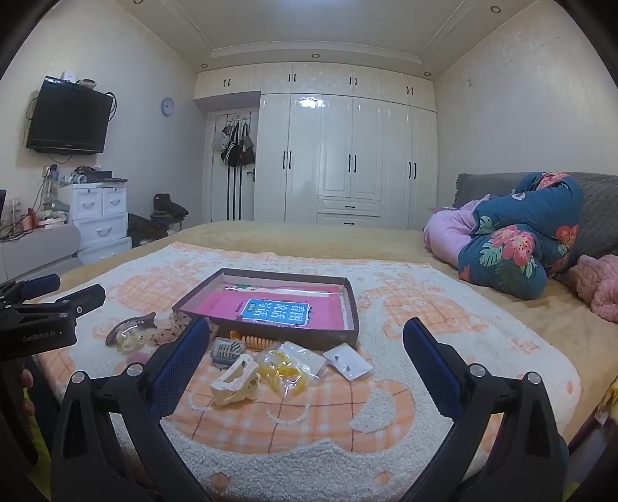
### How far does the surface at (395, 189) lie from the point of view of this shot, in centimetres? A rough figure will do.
around 277 centimetres

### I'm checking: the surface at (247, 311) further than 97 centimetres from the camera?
no

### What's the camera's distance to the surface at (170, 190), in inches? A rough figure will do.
around 99 inches

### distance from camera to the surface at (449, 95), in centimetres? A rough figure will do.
around 208 centimetres

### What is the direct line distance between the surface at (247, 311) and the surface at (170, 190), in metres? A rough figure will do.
around 2.76 metres

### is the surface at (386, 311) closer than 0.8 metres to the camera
yes

